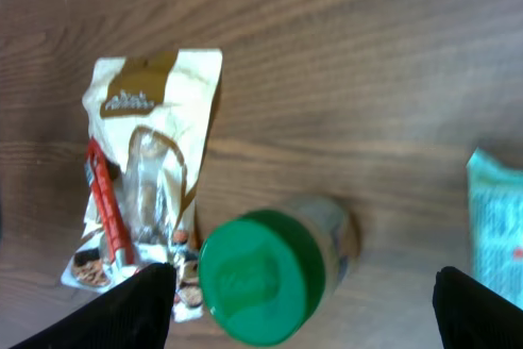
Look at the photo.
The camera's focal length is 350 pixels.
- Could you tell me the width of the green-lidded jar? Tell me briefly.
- From the image, the width of the green-lidded jar is estimated at 5.8 cm.
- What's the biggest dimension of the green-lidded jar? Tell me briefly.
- Along its longest axis, the green-lidded jar measures 9.9 cm.
